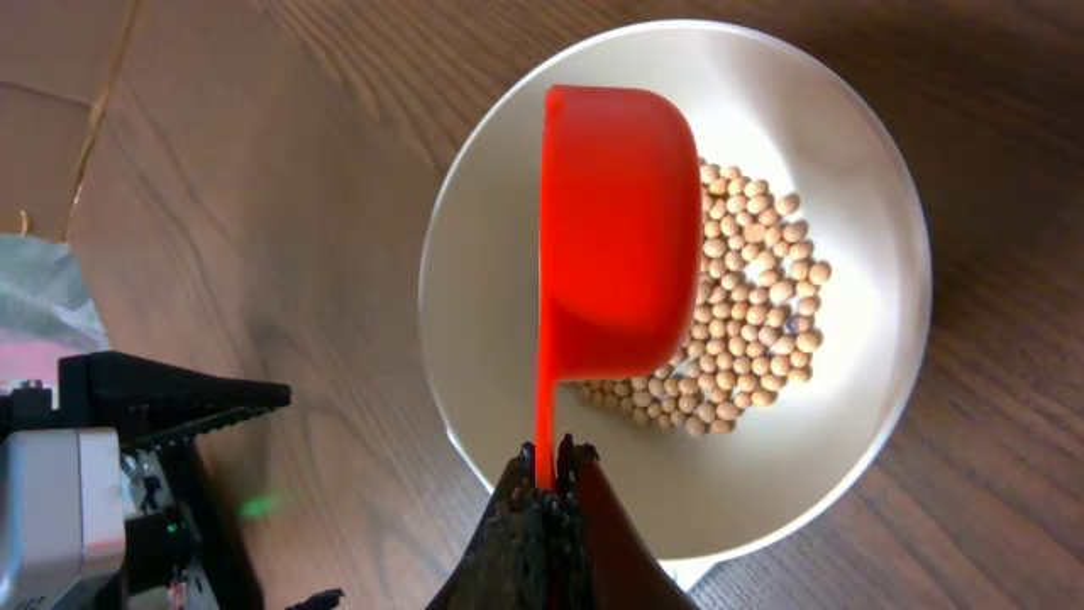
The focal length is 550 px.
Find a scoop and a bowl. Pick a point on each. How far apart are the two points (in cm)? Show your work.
Scoop: at (619, 204), depth ≈ 8.9 cm
Bowl: at (720, 492), depth ≈ 18.2 cm
Difference in the image plane ≈ 9.2 cm
Depth difference = 18.2 - 8.9 = 9.3 cm
Distance = √(difference in the image plane² + depth difference²) = √(9.2² + 9.3²) = 13.1 cm
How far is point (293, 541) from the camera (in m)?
0.43
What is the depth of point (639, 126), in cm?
9.5
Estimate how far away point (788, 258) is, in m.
0.20
